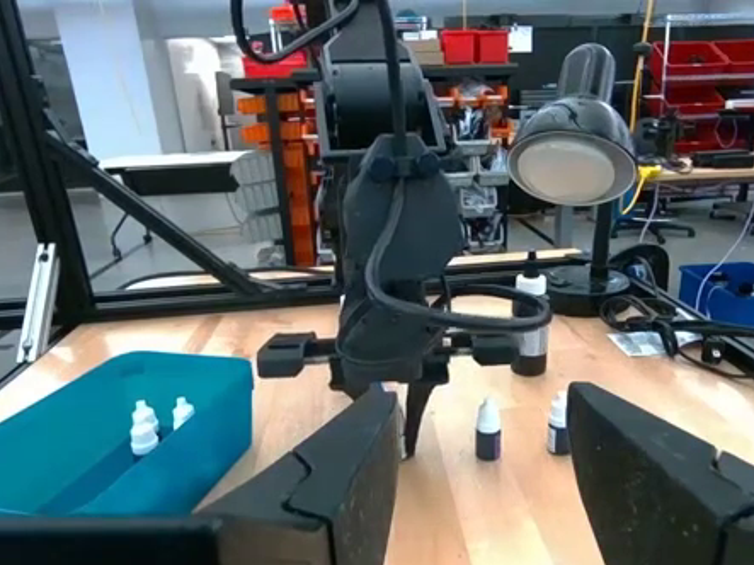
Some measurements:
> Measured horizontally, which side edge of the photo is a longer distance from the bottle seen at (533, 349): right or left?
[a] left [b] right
a
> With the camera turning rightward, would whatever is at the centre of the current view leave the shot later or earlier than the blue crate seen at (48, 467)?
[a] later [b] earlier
a
